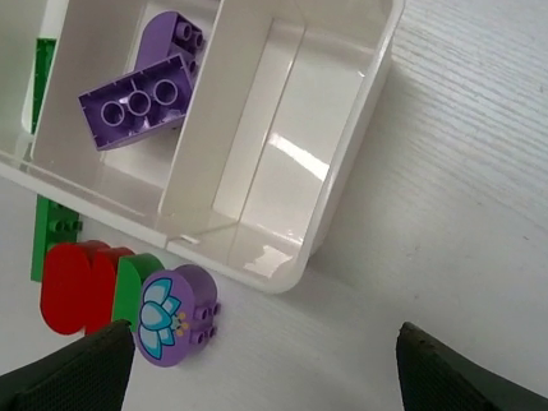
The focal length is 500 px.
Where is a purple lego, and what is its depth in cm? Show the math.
Position in the image: (179, 308)
Edge pixels: (139, 309), (212, 321)
Span in the image = sqrt((212 - 139)^2 + (321 - 309)^2) = 74 px
Physical span ≈ 4.7 cm
Depth = focal length * physical span / span in the image = 500 * 4.7 / 74 = 31.8 cm
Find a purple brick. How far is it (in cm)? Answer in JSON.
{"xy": [169, 35], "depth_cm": 28.2}
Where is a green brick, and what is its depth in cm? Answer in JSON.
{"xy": [134, 269], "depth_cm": 31.8}
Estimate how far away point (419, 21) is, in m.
0.278
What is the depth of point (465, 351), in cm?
29.4
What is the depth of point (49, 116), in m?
0.282
